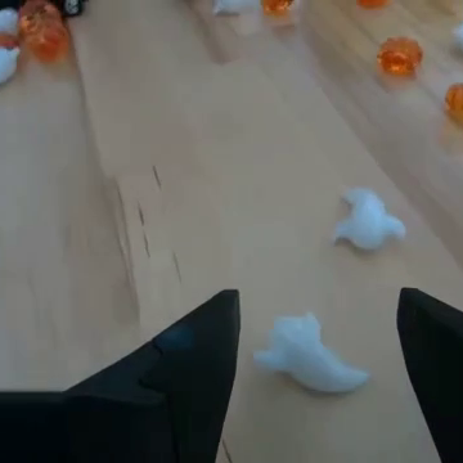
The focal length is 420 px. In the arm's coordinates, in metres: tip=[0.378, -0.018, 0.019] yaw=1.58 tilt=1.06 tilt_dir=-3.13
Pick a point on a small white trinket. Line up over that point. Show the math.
Small white trinket: pixel (297, 355)
Going straight down, the gripper lands at: (313, 350)
Offset right in the picture ≈ -0.005 m
Offset up in the picture ≈ -0.002 m
Picture right, in the arm's axes = (cos(yaw), sin(yaw)) = (cos(1.58), sin(1.58)) = (-0.009, 1.000)
Picture up, in the arm's axes = (-sin(yaw), cos(yaw)) = (-1.000, -0.009)
Move = offset right × picture right + offset up × picture up = -0.005 × (-0.009, 1.000) + (-0.002) × (-1.000, -0.009) = (0.002, -0.005) m
Target = tip + move = (0.378, -0.018) + (0.002, -0.005) = (0.380, -0.023) m
Length of the move = √(0.002² + (-0.005)²) = 0.005 m
Lined up before moving (within 0.02 m)? 0.005 < 0.02, so yes
